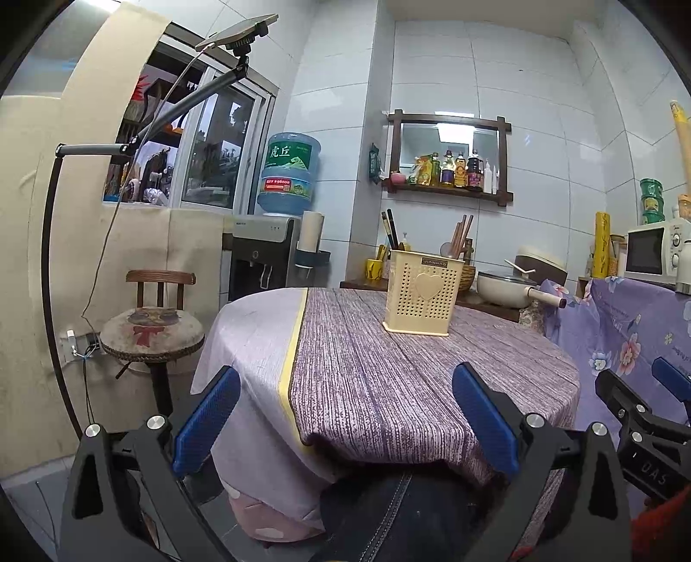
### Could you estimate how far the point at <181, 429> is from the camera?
6.4 cm

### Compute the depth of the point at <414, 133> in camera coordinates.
140.8 cm

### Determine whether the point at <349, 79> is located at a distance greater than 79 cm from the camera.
Yes

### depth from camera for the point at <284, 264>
105.4 cm

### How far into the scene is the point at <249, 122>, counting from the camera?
111.0 cm

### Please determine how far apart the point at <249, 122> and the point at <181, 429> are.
145.9 cm

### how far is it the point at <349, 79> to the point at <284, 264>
109.5 cm

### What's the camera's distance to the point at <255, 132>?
116.2 cm

